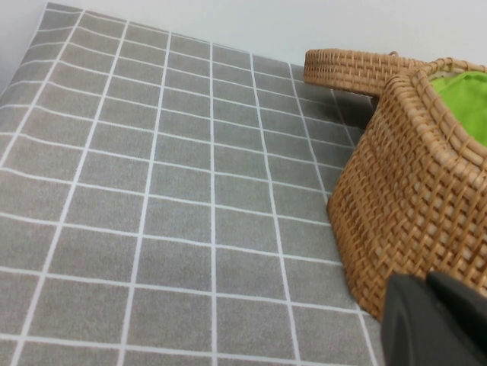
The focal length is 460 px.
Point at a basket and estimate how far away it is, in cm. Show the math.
Position in the image: (361, 72)
Opposite edges: (362, 94), (364, 52)
Apparent size = sqrt((364 - 362)^2 + (94 - 52)^2) = 42 px
Real size ≈ 4.6 cm
Distance from the camera = focal length * real size / apparent size = 460 * 4.6 / 42 = 50.4 cm
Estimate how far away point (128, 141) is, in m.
0.44
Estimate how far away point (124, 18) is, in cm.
63.7
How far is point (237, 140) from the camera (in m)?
0.50
